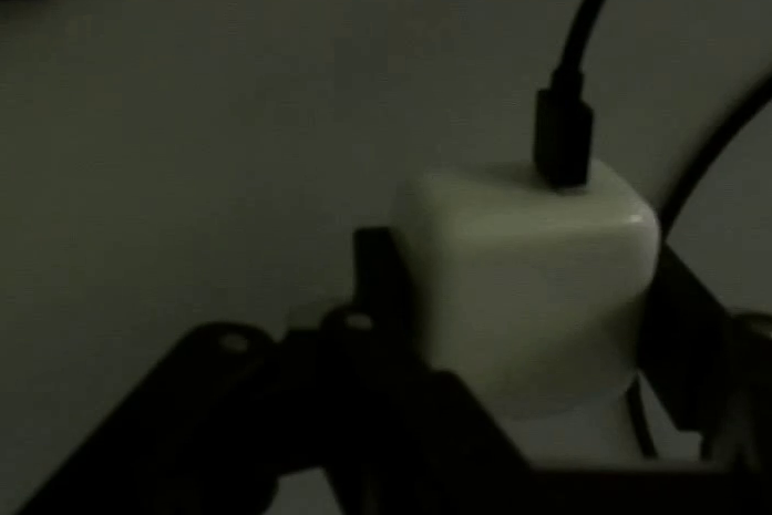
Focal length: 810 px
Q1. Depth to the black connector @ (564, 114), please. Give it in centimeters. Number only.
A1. 13.7

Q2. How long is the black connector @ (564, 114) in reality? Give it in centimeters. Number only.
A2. 2.1

